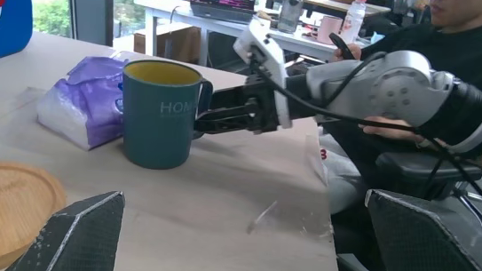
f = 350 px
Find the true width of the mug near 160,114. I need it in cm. The mug near 160,114: about 6.8 cm.
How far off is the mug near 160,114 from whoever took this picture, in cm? I'd estimate 32.4 cm.
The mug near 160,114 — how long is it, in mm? around 114 mm
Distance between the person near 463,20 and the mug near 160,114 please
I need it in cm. Around 90.6 cm, point to point.
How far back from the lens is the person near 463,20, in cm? The camera is 84.8 cm from the person near 463,20.
